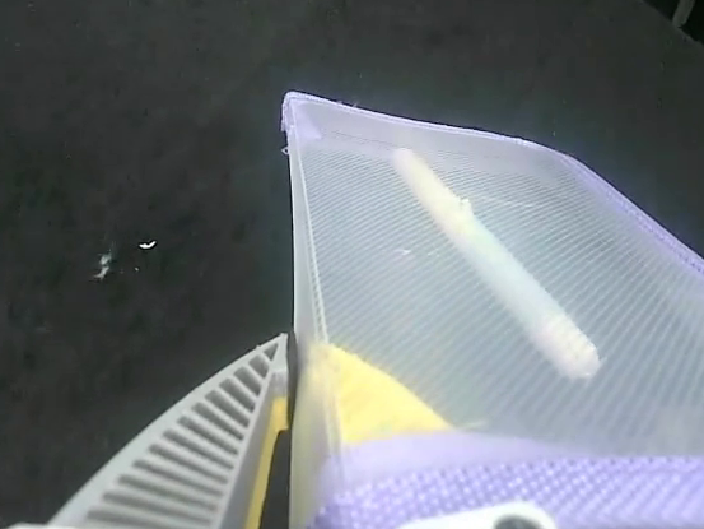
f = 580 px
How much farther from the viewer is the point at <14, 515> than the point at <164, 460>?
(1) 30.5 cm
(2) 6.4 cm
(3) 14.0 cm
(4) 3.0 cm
(3)
